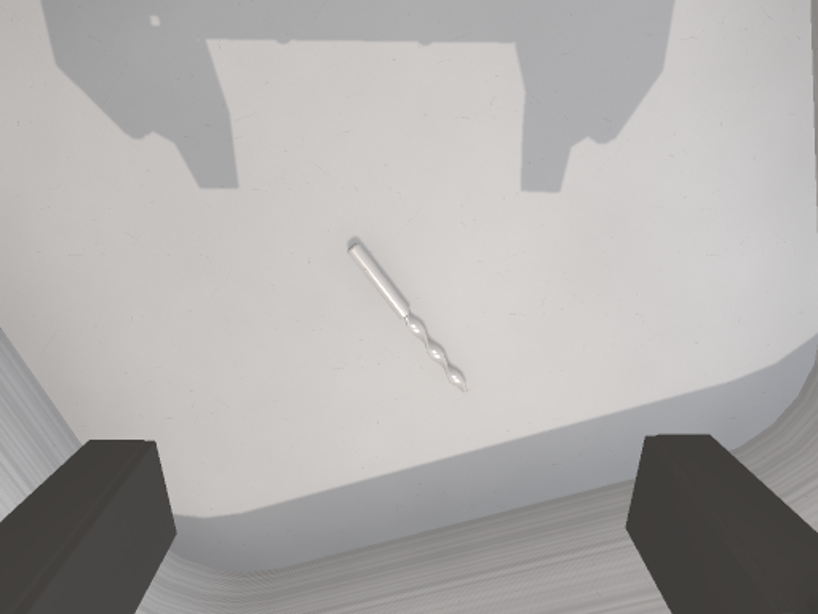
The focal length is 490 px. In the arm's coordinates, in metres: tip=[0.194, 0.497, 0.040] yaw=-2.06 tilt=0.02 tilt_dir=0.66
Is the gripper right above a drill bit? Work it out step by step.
Drill bit: pixel (403, 310)
Going straight down, the gripper lands at: (406, 301)
Gap right in the image ≈ -0.001 m
Gap up in the image ≈ -0.002 m
Image right, in the arm's axes = (cos(yaw), sin(yaw)) = (cos(-2.06), sin(-2.06)) = (-0.470, -0.883)
Image up, in the arm's axes = (-sin(yaw), cos(yaw)) = (0.883, -0.470)
Move = gap right × image right + gap up × image up = -0.001 × (-0.470, -0.883) + (-0.002) × (0.883, -0.470) = (-0.001, 0.002) m
Goal = tip + move = (0.194, 0.497) + (-0.001, 0.002) = (0.193, 0.499) m
Distance to move = √((-0.001)² + 0.002²) = 0.002 m
Lined up (within 0.02 m)? 0.002 < 0.02, so yes
